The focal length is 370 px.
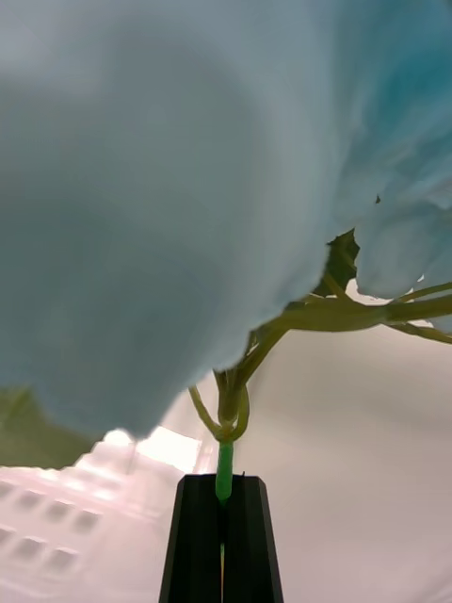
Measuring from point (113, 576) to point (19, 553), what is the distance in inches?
3.53

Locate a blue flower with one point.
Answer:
[169,188]

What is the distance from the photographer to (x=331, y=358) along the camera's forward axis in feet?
0.973

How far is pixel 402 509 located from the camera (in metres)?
0.303

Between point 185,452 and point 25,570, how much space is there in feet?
0.666

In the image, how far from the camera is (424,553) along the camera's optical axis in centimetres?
30.6

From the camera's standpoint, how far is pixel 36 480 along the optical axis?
12.29 inches

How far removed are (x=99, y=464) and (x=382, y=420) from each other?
24.0 centimetres

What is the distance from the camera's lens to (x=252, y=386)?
1.001 ft

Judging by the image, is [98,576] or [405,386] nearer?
[405,386]

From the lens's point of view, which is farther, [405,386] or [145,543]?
[145,543]

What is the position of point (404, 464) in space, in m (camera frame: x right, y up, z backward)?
(0.148, -0.134, -0.300)

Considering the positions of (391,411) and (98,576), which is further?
(98,576)

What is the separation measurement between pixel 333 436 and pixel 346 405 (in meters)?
0.028

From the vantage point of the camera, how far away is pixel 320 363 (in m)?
0.298

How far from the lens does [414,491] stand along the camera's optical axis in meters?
0.301

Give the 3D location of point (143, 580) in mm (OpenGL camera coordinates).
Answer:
(-73, -255, -333)

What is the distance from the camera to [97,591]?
1.111 feet
